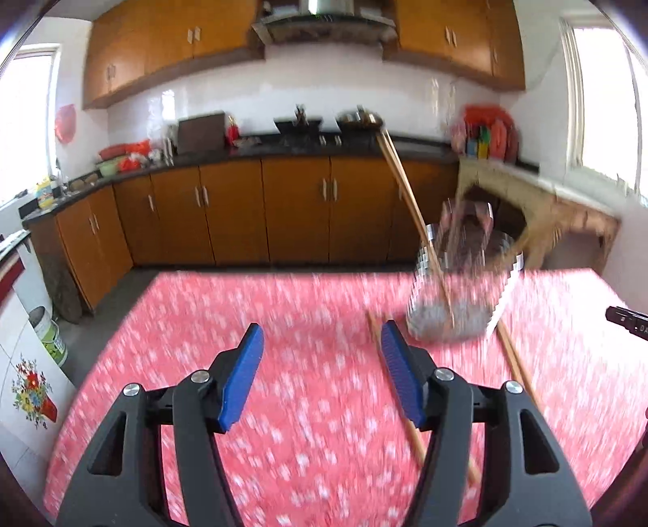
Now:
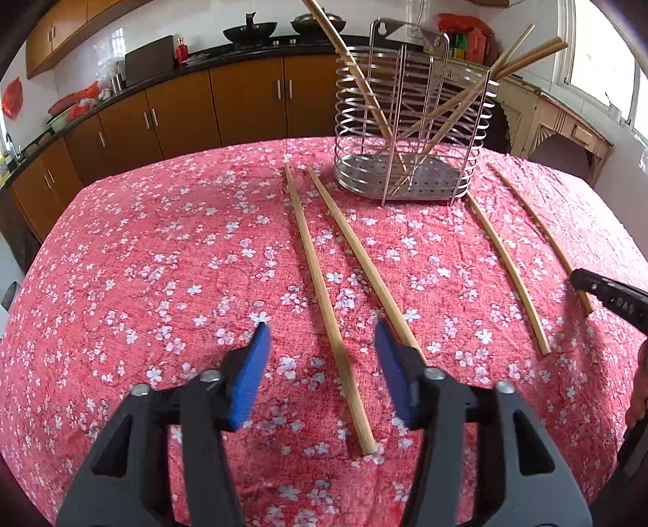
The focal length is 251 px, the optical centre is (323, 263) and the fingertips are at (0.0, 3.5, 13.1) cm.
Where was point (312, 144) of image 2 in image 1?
[382, 288]
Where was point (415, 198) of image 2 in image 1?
[459, 334]
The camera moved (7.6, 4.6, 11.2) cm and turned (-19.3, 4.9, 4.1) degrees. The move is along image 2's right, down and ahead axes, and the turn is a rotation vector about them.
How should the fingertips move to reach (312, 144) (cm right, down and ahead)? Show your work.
Same point in image 1: (382, 288)
Lens distortion: too large to triangulate
Depth ≈ 29.8 cm
Right of the camera ≈ -1.4 cm
Down from the camera ≈ -15.3 cm
Offset = (right, down, depth) - fingertips = (-1.4, -15.3, 29.8) - (0.0, 3.5, 13.1) = (-1.4, -18.8, 16.7) cm
Between the fingers? no
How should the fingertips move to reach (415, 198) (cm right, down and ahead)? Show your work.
Same point in image 1: (459, 334)
Lens distortion: too large to triangulate
Depth ≈ 21.4 cm
Right of the camera ≈ 8.5 cm
Down from the camera ≈ -6.0 cm
Offset = (right, down, depth) - fingertips = (8.5, -6.0, 21.4) - (0.0, 3.5, 13.1) = (8.5, -9.5, 8.3) cm
Between the fingers? no
